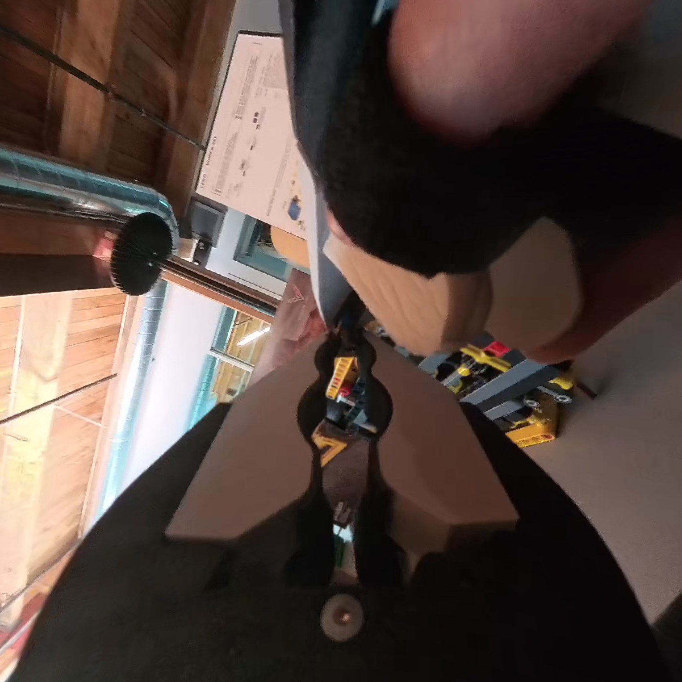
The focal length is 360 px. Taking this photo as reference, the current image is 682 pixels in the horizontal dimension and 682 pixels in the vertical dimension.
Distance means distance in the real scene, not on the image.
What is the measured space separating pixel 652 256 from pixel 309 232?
76 millimetres

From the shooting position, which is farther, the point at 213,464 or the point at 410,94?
the point at 213,464

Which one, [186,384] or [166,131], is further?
[186,384]

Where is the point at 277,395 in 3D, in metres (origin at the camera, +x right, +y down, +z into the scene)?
(-0.017, 0.016, 0.097)

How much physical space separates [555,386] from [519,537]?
0.393 ft

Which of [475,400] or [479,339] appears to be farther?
[475,400]

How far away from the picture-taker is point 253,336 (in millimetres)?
4726

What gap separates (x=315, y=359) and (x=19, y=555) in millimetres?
5477

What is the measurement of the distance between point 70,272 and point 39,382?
1596 mm

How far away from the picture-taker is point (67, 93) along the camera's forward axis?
272.9 cm

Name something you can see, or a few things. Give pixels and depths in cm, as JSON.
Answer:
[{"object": "brick-built car model", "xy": [512, 383], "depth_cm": 16.1}, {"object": "instruction sheet", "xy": [256, 124], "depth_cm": 67.0}, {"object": "table", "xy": [664, 402], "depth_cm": 13.1}]

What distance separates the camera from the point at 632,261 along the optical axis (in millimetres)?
70

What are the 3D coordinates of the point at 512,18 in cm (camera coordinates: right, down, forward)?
(1.6, -2.9, 3.5)

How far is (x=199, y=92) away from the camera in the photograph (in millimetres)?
3804

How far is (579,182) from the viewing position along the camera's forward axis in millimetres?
62

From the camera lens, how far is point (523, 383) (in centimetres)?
15.9

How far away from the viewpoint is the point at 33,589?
4.367 meters

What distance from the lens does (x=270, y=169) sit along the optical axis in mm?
650
